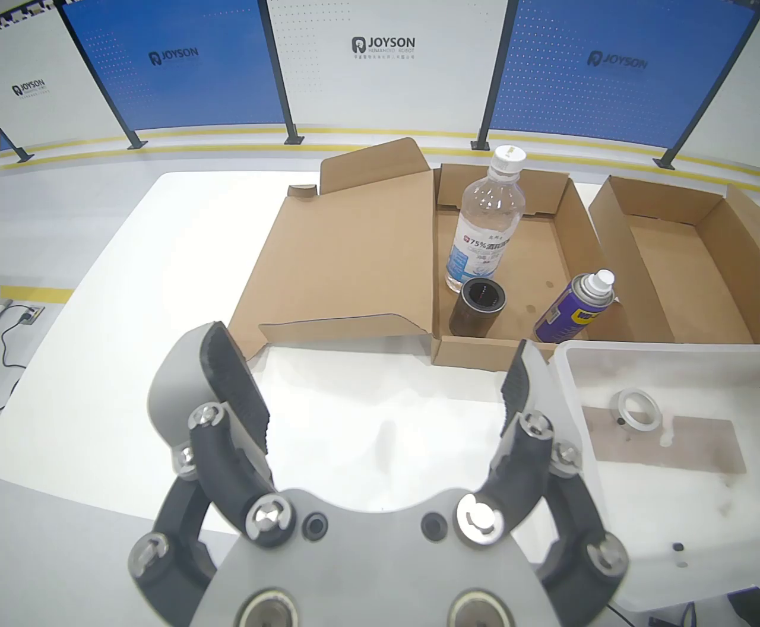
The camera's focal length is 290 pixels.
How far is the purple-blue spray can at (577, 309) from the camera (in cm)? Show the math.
Actual span ≈ 4.4 cm
Opposite edges: (561, 292), (589, 323)
Apparent span = √((589 - 561)² + (323 - 292)²) = 42 px
Distance from the camera = focal length × actual span / apparent span = 290 × 4.4 / 42 = 30.4 cm
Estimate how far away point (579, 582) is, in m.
0.06
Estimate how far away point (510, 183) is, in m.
0.27
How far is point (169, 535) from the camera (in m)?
0.07
